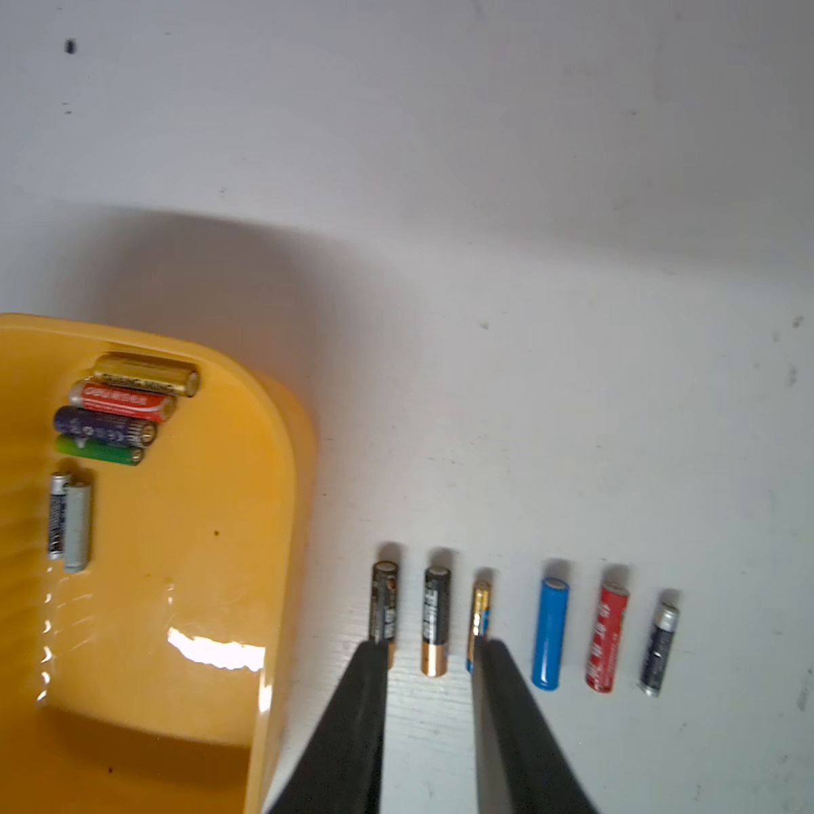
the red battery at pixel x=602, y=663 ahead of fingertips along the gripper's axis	0.08 metres
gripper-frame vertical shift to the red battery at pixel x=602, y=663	down: 0.12 metres
